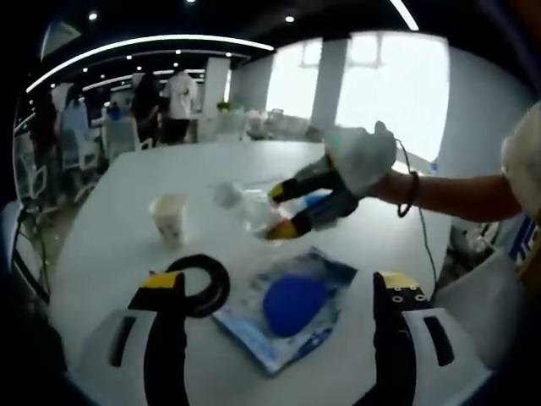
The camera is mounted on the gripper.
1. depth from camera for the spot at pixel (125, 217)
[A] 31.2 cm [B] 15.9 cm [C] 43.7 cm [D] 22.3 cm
[A]
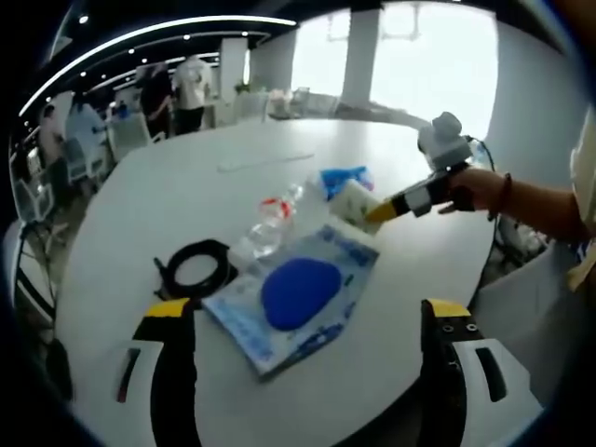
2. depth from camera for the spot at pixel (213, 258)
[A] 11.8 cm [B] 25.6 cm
[B]
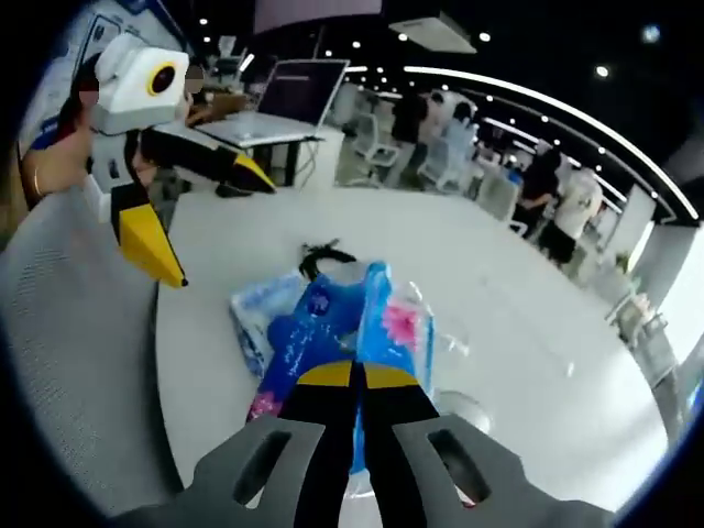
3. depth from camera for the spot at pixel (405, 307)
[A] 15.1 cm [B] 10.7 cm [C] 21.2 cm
[A]
